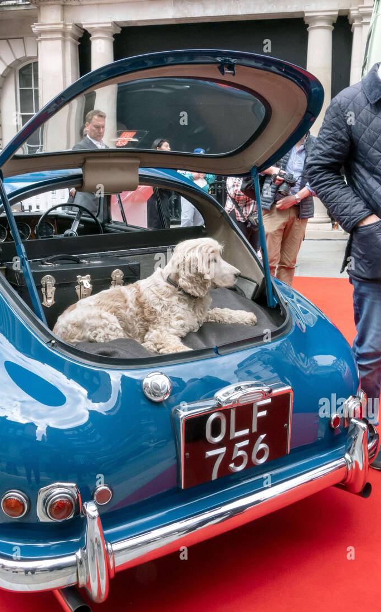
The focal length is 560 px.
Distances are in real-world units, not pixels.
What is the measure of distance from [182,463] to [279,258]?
4.66 meters

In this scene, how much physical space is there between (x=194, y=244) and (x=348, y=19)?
13.6 metres

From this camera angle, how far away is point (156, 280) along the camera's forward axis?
3015 mm

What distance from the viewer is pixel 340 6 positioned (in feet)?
44.4

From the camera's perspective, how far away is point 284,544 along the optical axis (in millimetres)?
2612

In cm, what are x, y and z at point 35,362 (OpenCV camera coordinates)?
(-58, 21, 210)

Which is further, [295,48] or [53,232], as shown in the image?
[295,48]

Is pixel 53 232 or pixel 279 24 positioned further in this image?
pixel 279 24

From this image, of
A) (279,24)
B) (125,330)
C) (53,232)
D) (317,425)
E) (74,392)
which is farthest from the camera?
(279,24)

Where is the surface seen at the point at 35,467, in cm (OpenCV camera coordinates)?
(-50, 52, 183)

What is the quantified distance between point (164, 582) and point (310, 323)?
1.34 metres

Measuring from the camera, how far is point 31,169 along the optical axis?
2.69m

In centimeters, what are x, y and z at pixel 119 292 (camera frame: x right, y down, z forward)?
(-38, -7, 298)

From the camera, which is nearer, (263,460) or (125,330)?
(263,460)

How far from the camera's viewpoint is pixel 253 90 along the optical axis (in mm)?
2575

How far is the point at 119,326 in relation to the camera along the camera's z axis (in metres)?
2.85

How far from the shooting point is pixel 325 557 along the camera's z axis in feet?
8.33

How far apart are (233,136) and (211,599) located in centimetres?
216

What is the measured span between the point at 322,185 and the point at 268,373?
1.17 meters

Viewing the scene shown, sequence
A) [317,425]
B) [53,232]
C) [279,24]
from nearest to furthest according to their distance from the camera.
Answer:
[317,425]
[53,232]
[279,24]

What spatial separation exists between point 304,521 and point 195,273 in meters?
1.32

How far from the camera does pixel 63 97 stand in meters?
2.05

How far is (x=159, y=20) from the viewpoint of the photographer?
14.8 m
